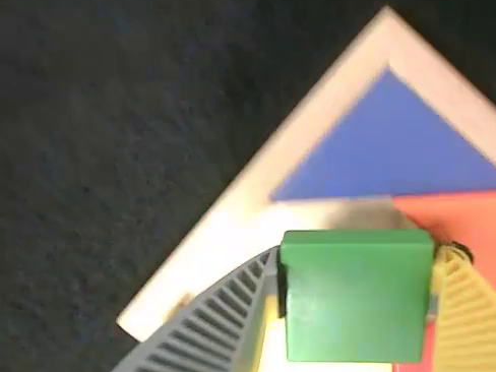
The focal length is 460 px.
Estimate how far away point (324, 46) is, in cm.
11.5
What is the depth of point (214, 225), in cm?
13.1
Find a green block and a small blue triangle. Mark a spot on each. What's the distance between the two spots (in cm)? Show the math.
Green block: pixel (358, 283), depth: about 11.4 cm
Small blue triangle: pixel (391, 147), depth: about 12.1 cm
Gap across the image: about 3.5 cm
Depth gap = 12.1 - 11.4 = 0.7 cm
Straight-line distance = sqrt(gap across the image^2 + depth gap^2) = sqrt(3.5^2 + 0.7^2) = 3.6 cm
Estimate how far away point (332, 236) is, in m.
0.114
